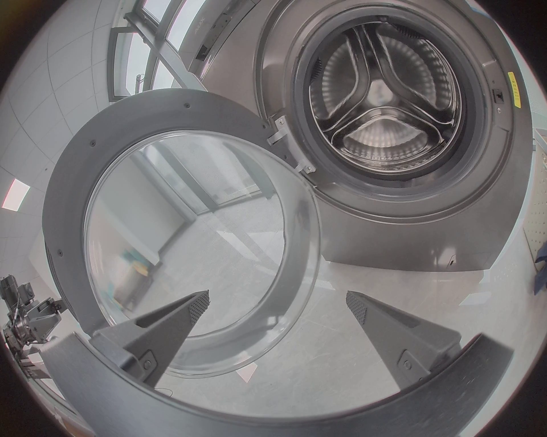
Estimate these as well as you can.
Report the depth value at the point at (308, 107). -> 8.6 in
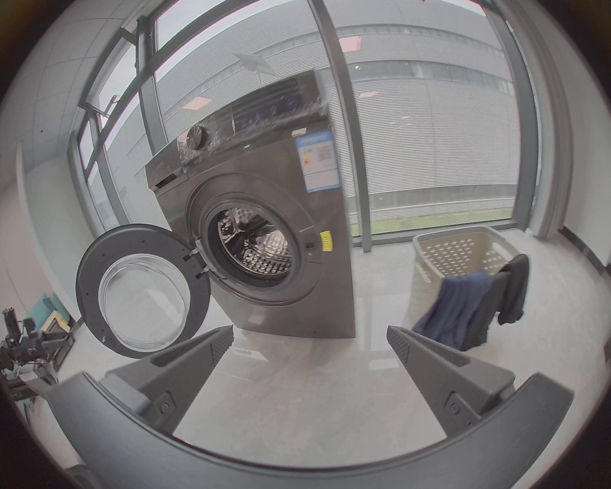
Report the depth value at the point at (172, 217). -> 18.0 in
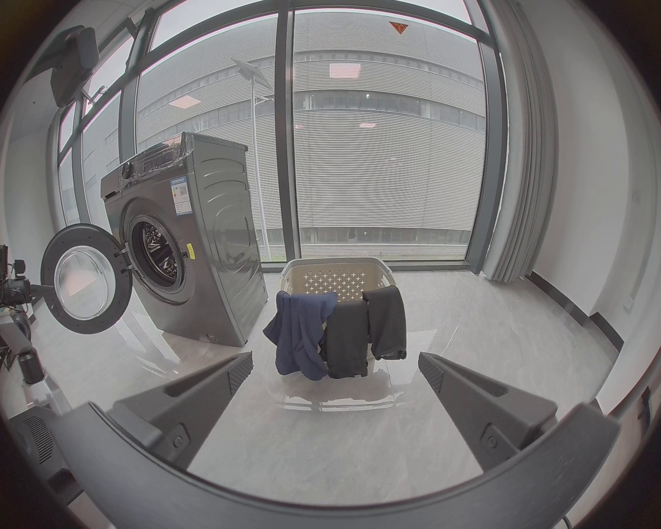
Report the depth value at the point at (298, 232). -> 49.7 in
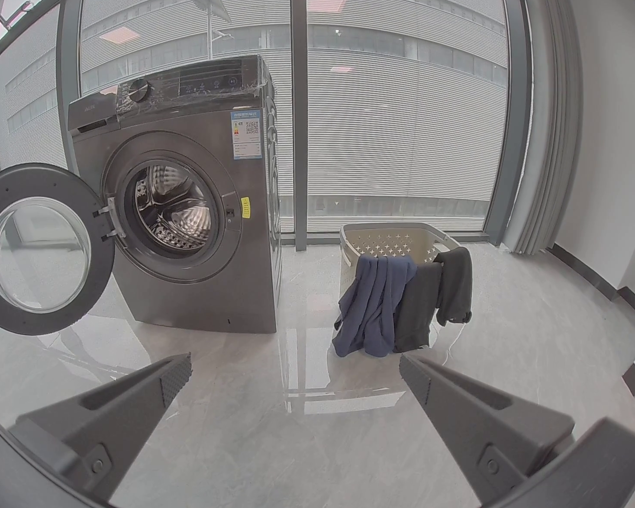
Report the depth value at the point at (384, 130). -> 46.5 in
